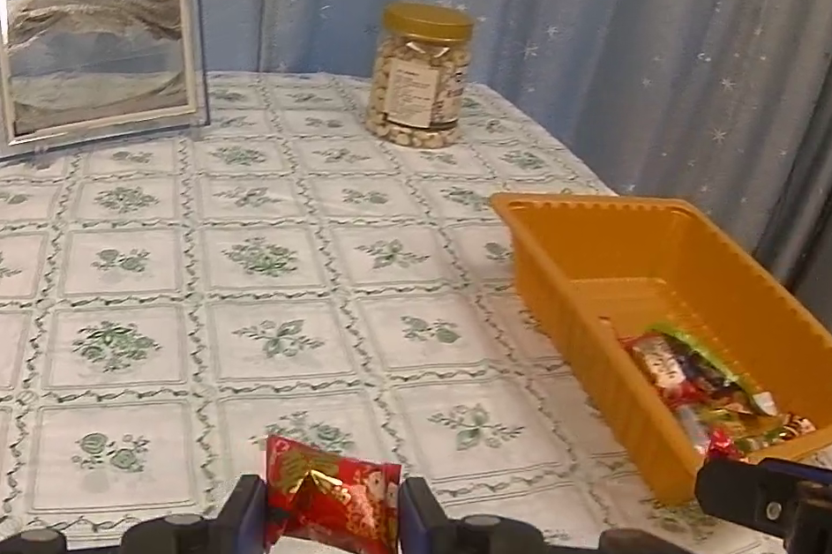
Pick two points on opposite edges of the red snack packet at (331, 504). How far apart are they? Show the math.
Physical size ≈ 2.1 cm
Edges: (322, 544), (343, 457)
Size in pixels = sqrt((343 - 322)^2 + (544 - 457)^2) = 89 px
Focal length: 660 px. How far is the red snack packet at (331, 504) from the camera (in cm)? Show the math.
Depth = focal length * physical size / size in pixels = 660 * 2.1 / 89 = 15.6 cm
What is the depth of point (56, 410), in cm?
33.8
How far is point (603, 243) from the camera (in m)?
0.50
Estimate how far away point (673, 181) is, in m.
1.23
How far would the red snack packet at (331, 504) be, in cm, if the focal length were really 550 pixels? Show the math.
Depth = focal length * physical size / size in pixels = 550 * 2.1 / 89 = 13.0 cm
